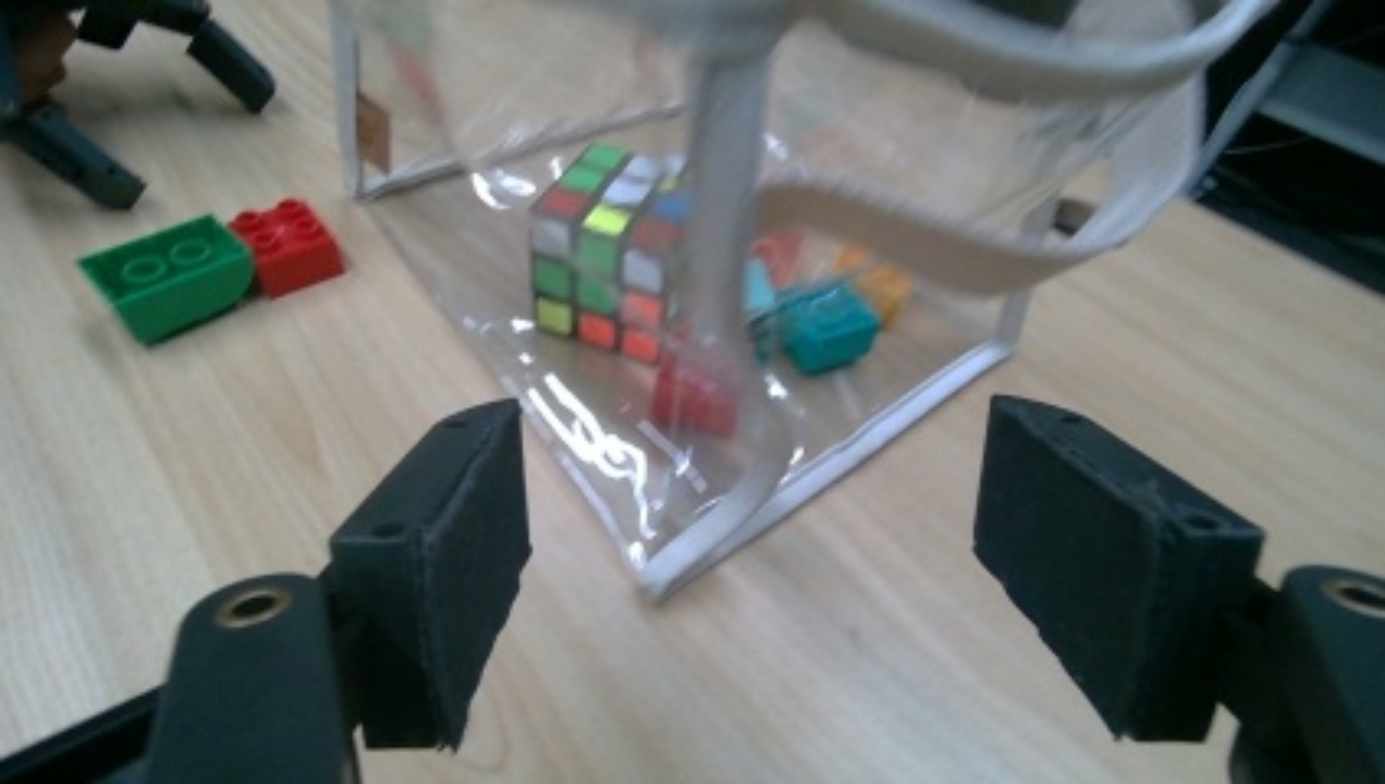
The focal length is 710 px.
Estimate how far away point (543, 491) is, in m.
0.242
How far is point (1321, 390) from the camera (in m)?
0.330
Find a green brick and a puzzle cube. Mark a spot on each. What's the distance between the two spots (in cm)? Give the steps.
Green brick: pixel (174, 276), depth ≈ 26.6 cm
Puzzle cube: pixel (609, 217), depth ≈ 25.2 cm
Gap across the image ≈ 16.7 cm
Depth gap = 26.6 − 25.2 = 1.4 cm
Straight-line distance = √(gap across the image² + depth gap²) = √(16.7² + 1.4²) = 16.8 cm
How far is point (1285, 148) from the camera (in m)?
1.755
